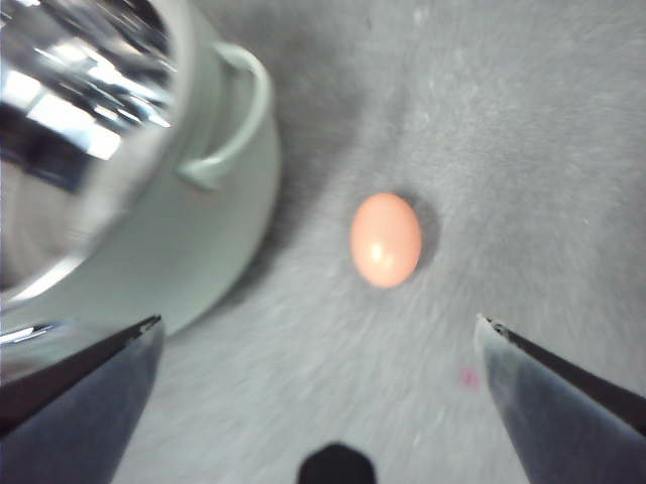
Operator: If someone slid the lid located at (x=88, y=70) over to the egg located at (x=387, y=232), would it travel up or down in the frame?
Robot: down
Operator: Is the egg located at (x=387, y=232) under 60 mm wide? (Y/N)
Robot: Y
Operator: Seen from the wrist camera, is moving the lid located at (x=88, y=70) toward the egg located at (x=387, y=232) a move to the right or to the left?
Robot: right
